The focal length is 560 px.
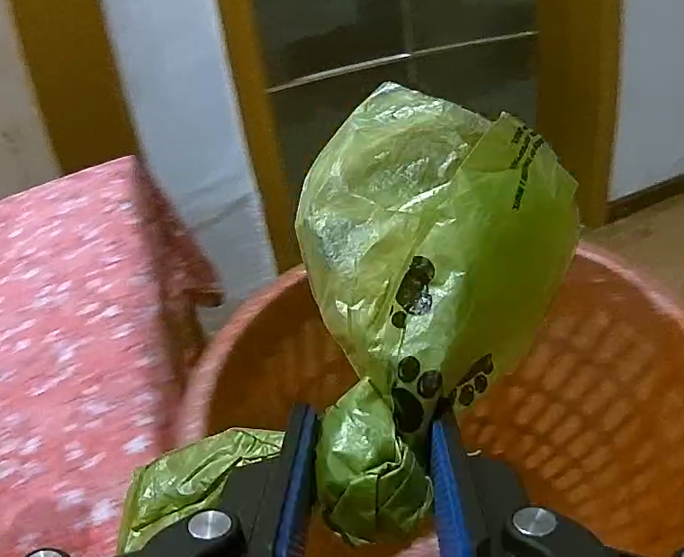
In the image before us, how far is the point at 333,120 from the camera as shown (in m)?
1.441

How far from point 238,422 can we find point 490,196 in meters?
0.221

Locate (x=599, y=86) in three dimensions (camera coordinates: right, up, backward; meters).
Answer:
(0.706, 0.532, -1.354)

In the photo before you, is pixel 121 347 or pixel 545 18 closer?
pixel 121 347

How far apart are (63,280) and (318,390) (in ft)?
0.653

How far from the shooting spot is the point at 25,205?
1.633 ft

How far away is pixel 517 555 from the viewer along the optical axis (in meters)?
0.072

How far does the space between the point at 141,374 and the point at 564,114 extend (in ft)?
5.181

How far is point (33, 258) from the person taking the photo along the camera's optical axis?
400mm

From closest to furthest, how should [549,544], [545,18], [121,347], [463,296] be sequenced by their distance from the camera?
[549,544], [463,296], [121,347], [545,18]

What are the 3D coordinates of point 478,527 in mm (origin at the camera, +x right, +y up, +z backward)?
(21, -38, -78)

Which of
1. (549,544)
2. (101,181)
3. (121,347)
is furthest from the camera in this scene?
(101,181)

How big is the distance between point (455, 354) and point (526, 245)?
3.1 cm

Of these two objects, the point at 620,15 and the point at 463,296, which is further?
the point at 620,15

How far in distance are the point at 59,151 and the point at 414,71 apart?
3.149ft

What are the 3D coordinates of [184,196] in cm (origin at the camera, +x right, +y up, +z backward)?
(-31.6, 16.3, -107.8)

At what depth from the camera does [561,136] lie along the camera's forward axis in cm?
159.2

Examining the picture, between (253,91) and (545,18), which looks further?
(545,18)

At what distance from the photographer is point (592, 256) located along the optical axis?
0.319 meters

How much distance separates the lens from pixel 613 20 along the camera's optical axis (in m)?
1.240

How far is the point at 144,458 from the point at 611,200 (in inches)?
66.89

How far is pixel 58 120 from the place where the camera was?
887mm

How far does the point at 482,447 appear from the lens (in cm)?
45.6
